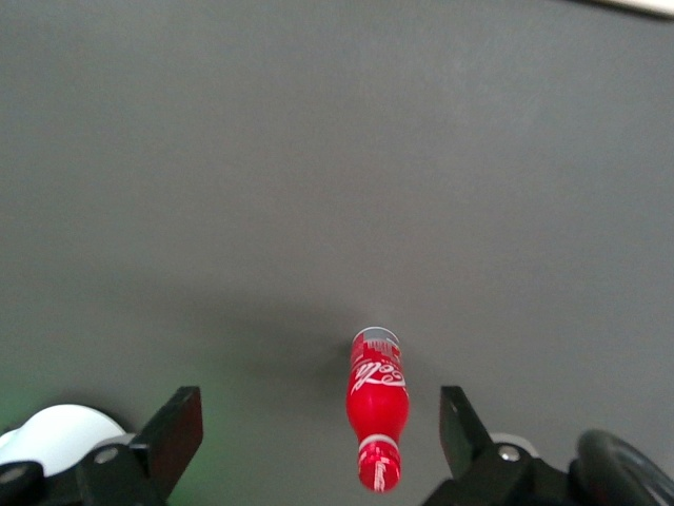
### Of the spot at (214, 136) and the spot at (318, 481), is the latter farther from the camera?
yes

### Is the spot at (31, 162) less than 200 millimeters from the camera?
no

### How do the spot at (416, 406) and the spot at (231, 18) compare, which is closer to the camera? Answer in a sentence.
Of the spot at (416, 406) and the spot at (231, 18), the camera is closer to the spot at (231, 18).

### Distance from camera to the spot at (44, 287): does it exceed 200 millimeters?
yes

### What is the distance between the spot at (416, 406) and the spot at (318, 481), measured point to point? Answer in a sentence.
The vector from the spot at (416, 406) to the spot at (318, 481) has a length of 151 millimeters.

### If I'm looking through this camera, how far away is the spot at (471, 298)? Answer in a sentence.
The estimated depth of the spot at (471, 298) from the camera is 423 millimeters.

